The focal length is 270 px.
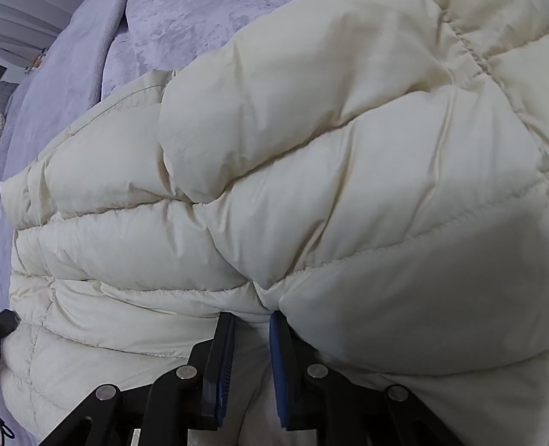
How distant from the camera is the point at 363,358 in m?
0.088

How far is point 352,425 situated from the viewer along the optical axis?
0.170 feet

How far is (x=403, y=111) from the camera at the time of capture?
7.8cm

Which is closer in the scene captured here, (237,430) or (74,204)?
(237,430)

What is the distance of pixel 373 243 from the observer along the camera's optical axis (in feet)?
0.271

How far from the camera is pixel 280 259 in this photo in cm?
9.3

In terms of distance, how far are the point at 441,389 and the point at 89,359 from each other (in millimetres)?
176

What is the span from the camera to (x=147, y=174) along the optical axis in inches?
4.27

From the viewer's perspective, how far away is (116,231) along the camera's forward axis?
4.63 inches

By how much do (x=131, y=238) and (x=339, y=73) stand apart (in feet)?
0.365

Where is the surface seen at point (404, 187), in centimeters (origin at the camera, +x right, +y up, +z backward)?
(3.8, 1.1, -7.3)

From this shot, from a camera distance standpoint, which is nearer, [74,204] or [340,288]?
[340,288]

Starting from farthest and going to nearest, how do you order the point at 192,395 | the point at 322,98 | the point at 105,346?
1. the point at 105,346
2. the point at 322,98
3. the point at 192,395

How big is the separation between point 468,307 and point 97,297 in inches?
7.00

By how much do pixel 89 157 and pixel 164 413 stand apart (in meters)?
0.126

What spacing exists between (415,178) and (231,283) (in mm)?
79

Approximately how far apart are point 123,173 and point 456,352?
0.508 ft

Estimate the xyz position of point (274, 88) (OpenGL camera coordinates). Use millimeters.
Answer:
(1, 47, -86)

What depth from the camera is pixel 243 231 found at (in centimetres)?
9.5

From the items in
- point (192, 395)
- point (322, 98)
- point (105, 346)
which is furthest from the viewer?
point (105, 346)

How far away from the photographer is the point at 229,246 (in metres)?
0.098

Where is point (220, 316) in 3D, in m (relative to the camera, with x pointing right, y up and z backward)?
(-0.022, -0.039, -0.106)

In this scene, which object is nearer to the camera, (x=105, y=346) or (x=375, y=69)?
(x=375, y=69)
